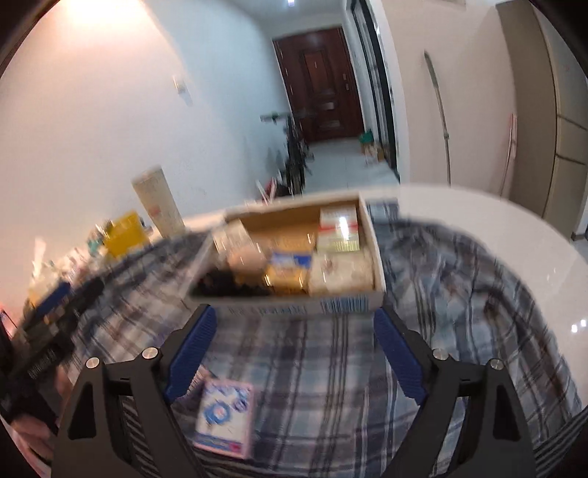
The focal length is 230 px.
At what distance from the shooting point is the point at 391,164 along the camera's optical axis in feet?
7.506

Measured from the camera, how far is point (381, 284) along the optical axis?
0.660 feet

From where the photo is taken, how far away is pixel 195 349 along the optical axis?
3.19 inches

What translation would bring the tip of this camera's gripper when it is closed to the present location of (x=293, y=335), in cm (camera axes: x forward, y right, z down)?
(9.2, -0.1, 5.6)

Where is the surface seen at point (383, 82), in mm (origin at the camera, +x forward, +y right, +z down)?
(1715, 921, -1655)

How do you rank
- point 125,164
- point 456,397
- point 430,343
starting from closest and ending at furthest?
1. point 456,397
2. point 430,343
3. point 125,164

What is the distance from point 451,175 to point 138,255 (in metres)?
1.644

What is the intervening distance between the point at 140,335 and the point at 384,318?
331 millimetres

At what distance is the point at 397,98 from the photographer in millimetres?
1150

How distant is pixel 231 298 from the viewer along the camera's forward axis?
10.03 inches

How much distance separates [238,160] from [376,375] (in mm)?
1791

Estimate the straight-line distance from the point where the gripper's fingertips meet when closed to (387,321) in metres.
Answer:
0.056

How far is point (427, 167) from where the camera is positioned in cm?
121.2

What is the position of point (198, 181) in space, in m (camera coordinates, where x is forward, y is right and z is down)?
(1.207, -0.555, -0.374)

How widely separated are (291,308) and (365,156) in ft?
9.574

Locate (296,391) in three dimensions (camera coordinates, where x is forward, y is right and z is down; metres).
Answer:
(0.175, 0.003, 0.132)

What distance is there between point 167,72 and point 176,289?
1.271 m

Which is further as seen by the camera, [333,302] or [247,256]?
[247,256]

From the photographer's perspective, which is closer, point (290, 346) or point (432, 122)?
point (290, 346)

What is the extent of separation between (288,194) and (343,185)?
2.226ft

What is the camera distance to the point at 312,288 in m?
0.248

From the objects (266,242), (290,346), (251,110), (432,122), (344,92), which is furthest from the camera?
(344,92)

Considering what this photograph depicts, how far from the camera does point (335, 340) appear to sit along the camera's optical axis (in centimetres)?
20.6

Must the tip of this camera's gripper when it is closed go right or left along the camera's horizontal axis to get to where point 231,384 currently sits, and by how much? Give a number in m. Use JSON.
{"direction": "left", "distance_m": 0.056}

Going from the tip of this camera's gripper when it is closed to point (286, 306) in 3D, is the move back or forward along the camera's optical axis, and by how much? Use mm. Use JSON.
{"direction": "forward", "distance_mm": 94}

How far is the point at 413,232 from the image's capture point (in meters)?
0.278
